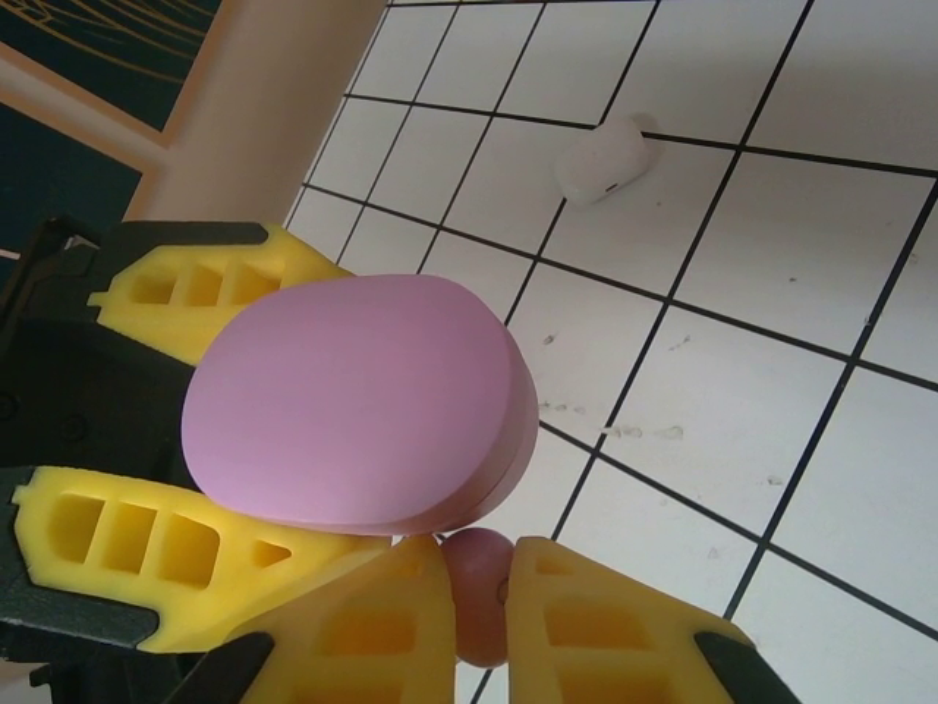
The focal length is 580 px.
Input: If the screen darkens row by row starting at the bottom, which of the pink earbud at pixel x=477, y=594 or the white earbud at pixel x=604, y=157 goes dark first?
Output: the pink earbud
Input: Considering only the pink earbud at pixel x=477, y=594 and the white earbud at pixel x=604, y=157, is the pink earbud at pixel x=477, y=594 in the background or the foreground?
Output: the foreground
